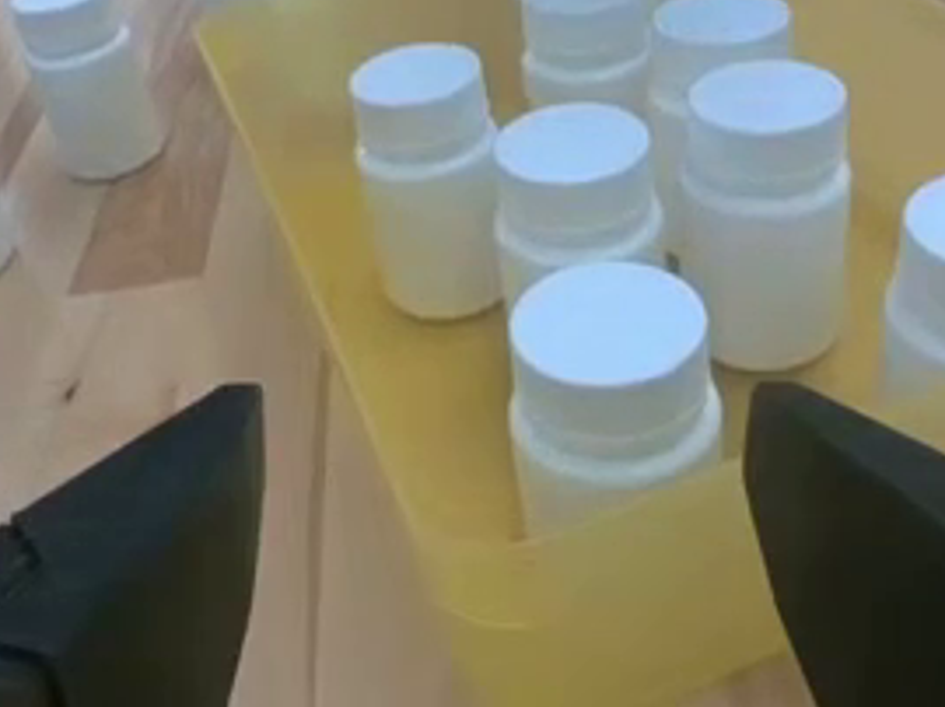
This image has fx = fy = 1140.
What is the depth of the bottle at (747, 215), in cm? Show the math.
True size ≈ 3.8 cm
Edges: (684, 215), (848, 215)
Size in pixels = 848 − 684 = 164 px
Depth = focal length × true size / size in pixels = 1140 × 3.8 / 164 = 26.4 cm
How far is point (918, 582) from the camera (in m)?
0.076
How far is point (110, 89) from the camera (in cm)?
41.5
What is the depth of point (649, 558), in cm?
19.0
